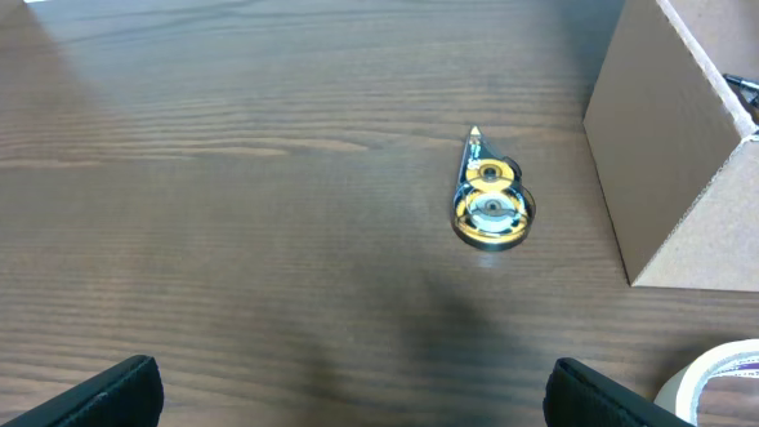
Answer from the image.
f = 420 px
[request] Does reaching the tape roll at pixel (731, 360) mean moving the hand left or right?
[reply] right
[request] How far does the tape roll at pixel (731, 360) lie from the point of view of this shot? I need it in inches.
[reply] 7 in
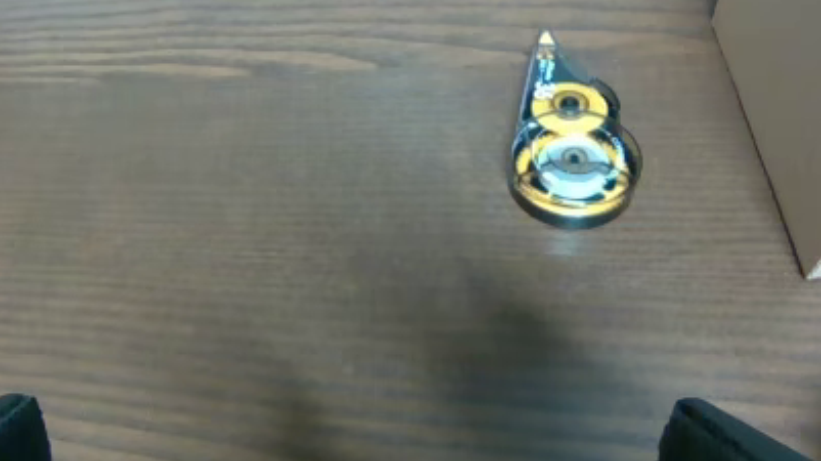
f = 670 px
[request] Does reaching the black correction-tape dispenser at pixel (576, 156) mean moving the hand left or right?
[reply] right
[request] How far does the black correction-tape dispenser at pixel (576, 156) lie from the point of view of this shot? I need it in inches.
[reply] 10 in
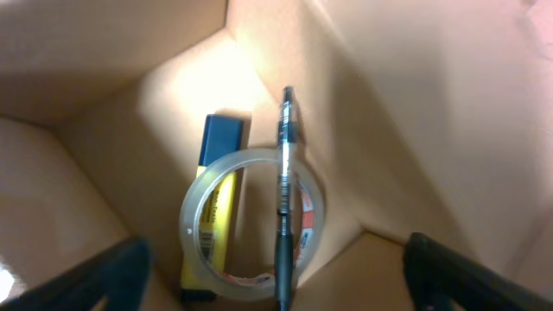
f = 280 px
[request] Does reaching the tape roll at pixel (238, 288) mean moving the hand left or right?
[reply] left
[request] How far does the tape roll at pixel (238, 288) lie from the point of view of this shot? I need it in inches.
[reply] 7 in
